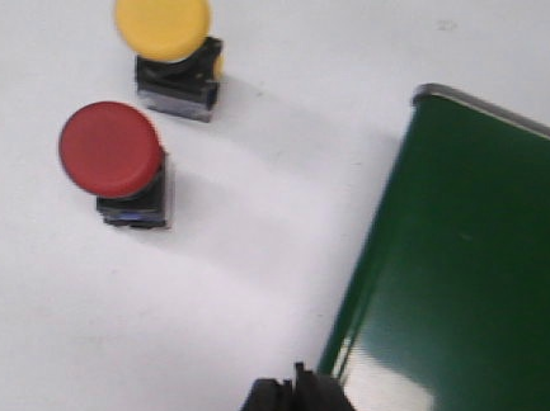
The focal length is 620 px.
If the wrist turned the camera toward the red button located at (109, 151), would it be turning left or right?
left
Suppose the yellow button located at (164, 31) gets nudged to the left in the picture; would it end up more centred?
no
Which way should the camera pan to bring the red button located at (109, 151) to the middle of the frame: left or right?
left
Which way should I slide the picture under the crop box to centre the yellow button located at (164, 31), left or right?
right
